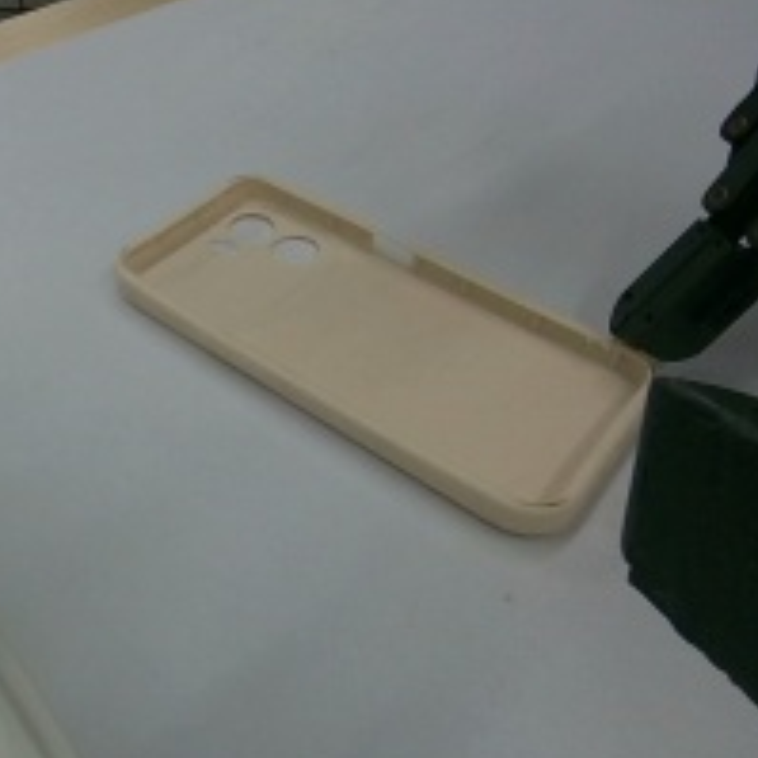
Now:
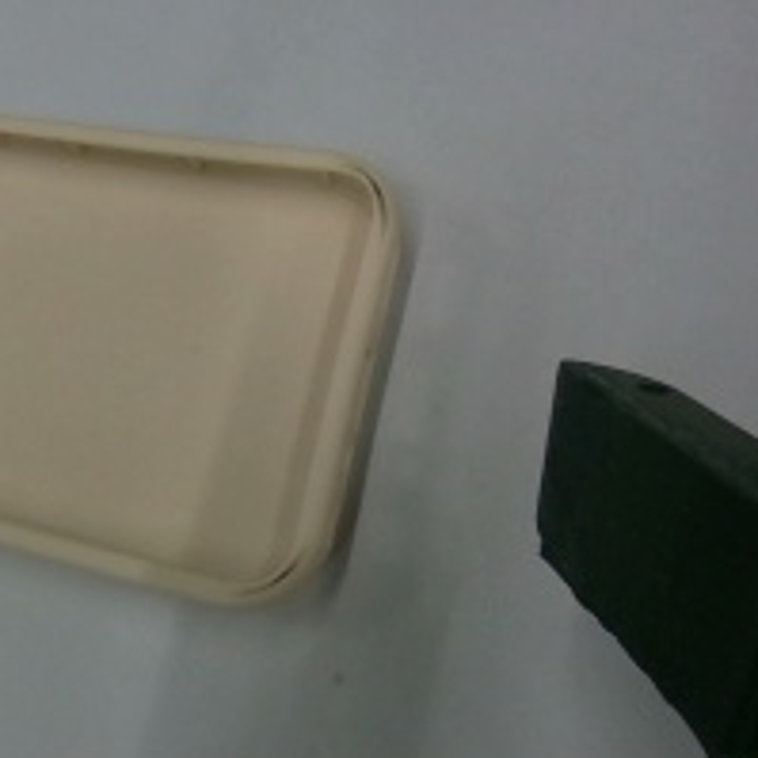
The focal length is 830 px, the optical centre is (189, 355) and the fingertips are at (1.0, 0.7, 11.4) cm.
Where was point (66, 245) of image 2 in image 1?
[434, 329]
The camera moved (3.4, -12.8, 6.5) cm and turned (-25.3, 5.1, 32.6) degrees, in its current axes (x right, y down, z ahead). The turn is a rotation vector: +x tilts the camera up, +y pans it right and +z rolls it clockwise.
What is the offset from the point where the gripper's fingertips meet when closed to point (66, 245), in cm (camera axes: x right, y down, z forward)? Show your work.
Match in image 1: (434, 329)
Lens distortion: small
Without the rotation = (434, 329) rotated by (25.3, -5.1, -32.6) degrees = (218, -177)
Disparity in y = -177 - 245 = -422 px
Pixels from centre = -177 - 355 = -532 px
Depth = (focal length · move down - pixels from centre · move ahead) / disparity = (830 · (-12.8) - (-532) · 6.5) / (-422) = (-10624 - (-3458)) / (-422) = -7166 / (-422) = 17.0 cm
Right of the camera = (x - centre x) · depth / focal length = (66 - 189) · 17.0 / 830 = -2.5 cm
Down from the camera = (y - centre y) · depth / focal length = (245 - 355) · 17.0 / 830 = -2.3 cm
Offset = (right, down, depth) - fingertips = (-2.5, -2.3, 17.0) - (1.0, 0.7, 11.4) = (-3.5, -3.0, 5.6) cm
Between the fingers? no
